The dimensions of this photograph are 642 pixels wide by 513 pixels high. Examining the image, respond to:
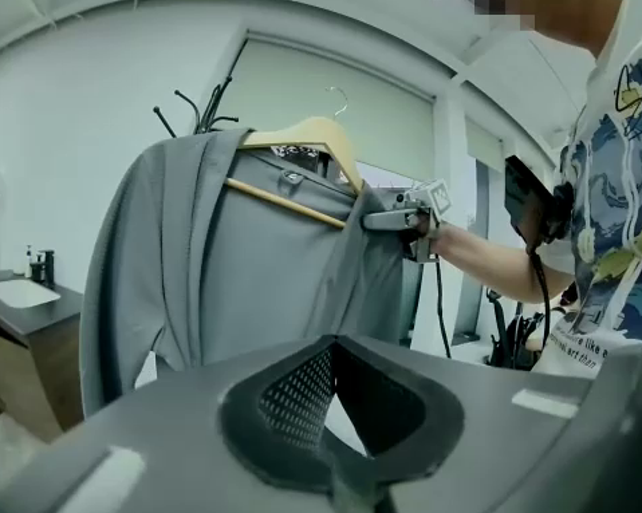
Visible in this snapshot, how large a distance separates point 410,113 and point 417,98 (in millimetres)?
207

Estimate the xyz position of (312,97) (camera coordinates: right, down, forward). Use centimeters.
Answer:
(-6.6, -100.8, 106.3)

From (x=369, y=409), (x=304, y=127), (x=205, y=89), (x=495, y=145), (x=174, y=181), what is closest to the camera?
(x=369, y=409)

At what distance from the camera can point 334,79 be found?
3.562ft

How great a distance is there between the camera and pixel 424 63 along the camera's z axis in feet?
3.378

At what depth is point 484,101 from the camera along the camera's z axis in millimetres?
1209

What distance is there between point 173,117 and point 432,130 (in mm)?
1739

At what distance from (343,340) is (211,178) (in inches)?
9.77

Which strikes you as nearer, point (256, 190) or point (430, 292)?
point (256, 190)

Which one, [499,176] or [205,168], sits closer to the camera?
[205,168]

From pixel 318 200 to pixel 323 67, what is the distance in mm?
1427

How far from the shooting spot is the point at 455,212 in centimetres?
118.3

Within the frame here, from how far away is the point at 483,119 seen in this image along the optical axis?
1354mm

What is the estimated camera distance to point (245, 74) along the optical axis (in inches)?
37.68

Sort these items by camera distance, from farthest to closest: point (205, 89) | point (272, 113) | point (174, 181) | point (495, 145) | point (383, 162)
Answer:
point (495, 145) → point (383, 162) → point (272, 113) → point (205, 89) → point (174, 181)

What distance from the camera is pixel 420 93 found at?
123.3 cm

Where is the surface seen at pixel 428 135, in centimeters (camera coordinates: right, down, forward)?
(82.9, -93.5, 128.6)

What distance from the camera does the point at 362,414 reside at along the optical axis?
8.2cm

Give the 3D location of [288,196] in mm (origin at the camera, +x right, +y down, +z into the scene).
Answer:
(-49, -90, 293)

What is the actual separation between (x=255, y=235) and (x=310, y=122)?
19.1 centimetres

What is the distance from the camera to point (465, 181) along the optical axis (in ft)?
3.943

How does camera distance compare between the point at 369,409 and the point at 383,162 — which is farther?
the point at 383,162

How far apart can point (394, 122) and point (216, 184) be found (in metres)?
1.457
